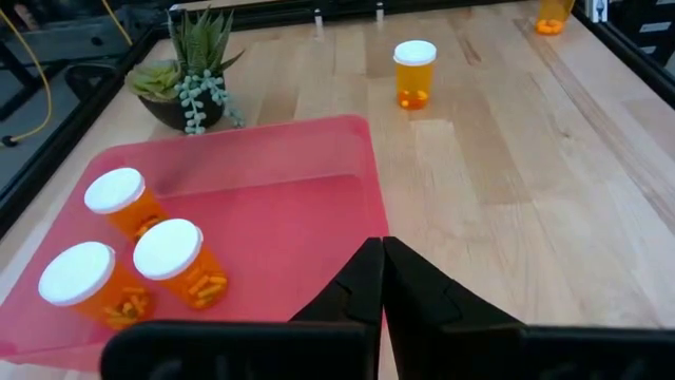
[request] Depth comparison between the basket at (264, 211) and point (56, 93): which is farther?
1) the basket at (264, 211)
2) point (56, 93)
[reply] 2
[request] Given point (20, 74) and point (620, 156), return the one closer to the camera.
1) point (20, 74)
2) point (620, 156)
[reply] 2
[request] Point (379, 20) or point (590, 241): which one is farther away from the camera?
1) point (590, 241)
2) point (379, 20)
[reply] 2
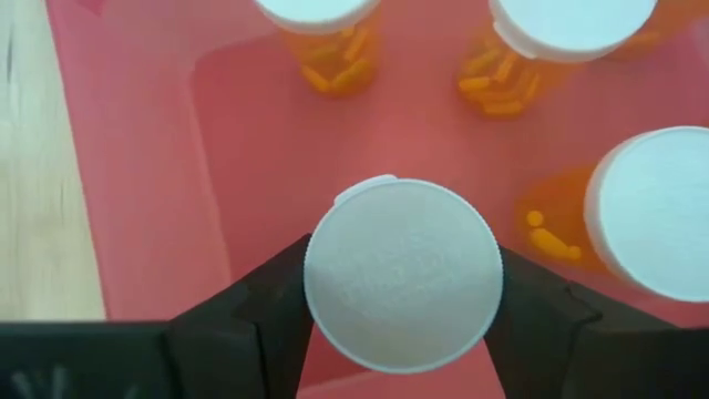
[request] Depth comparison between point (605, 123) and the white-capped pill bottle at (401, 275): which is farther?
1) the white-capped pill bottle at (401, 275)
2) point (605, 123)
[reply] 2
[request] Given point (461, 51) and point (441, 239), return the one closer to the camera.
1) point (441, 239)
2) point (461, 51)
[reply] 1
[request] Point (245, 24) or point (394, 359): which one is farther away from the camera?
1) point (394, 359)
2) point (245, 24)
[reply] 2
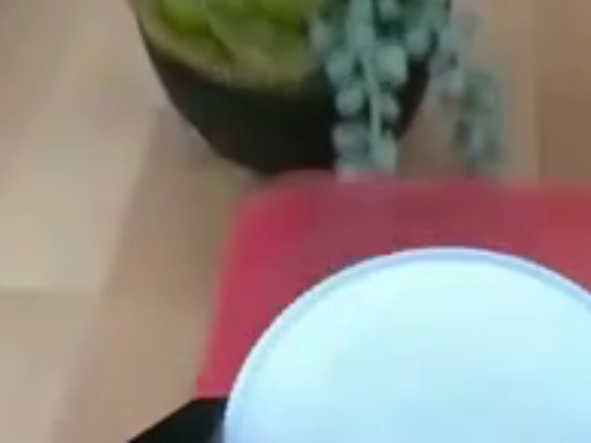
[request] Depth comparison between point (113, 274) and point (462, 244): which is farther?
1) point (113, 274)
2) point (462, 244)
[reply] 1
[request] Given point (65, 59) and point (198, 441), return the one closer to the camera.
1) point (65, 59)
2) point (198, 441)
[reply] 2
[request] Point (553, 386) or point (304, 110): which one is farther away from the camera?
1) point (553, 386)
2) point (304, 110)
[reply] 2
